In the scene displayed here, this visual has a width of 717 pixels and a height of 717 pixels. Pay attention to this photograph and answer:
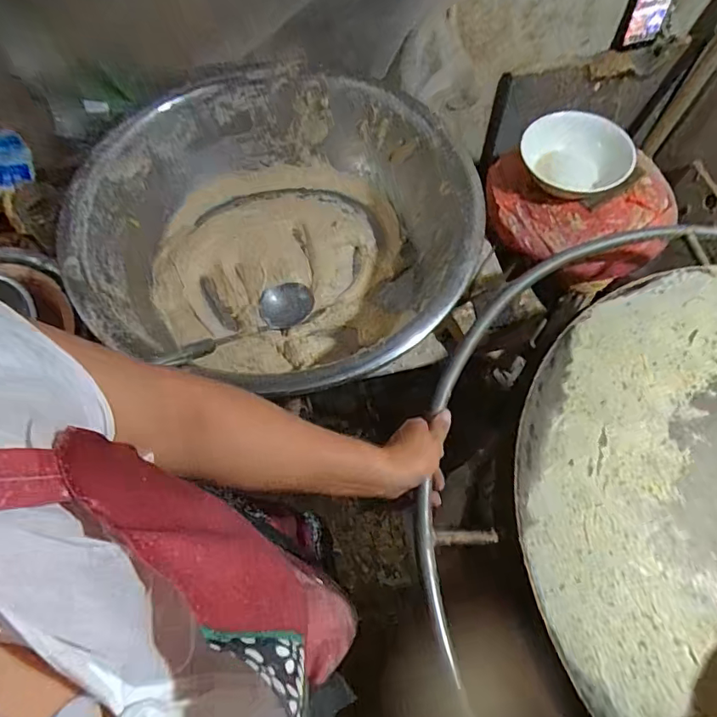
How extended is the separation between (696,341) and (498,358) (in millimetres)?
810

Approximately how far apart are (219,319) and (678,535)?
692 mm

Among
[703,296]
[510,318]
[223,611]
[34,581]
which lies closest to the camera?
[34,581]

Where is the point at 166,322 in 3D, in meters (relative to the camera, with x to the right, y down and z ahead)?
(-0.315, -0.059, 0.837)

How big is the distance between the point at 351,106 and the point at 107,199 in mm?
453

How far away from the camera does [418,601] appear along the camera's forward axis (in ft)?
4.150

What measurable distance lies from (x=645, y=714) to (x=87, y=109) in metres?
1.189

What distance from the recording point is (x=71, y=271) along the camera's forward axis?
27.32 inches

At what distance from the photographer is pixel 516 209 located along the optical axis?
895 mm

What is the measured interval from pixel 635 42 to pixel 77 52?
40.92 inches

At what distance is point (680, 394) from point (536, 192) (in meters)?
0.452

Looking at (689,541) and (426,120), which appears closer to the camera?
(689,541)

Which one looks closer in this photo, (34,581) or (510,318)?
(34,581)

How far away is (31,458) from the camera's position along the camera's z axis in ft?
0.663

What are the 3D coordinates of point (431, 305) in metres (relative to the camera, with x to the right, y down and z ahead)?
(0.094, -0.069, 0.660)

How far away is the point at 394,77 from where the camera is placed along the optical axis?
36.28 inches

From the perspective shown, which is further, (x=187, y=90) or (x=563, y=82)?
(x=563, y=82)

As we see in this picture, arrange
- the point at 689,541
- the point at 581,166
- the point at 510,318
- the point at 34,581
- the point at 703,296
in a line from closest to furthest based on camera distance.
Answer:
1. the point at 34,581
2. the point at 689,541
3. the point at 703,296
4. the point at 510,318
5. the point at 581,166

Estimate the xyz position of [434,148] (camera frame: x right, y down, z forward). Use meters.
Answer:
(0.122, -0.336, 0.814)

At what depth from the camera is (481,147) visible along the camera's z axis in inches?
47.34

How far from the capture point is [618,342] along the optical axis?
60.7 centimetres

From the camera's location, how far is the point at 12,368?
0.212m

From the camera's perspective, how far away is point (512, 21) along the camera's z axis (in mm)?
949
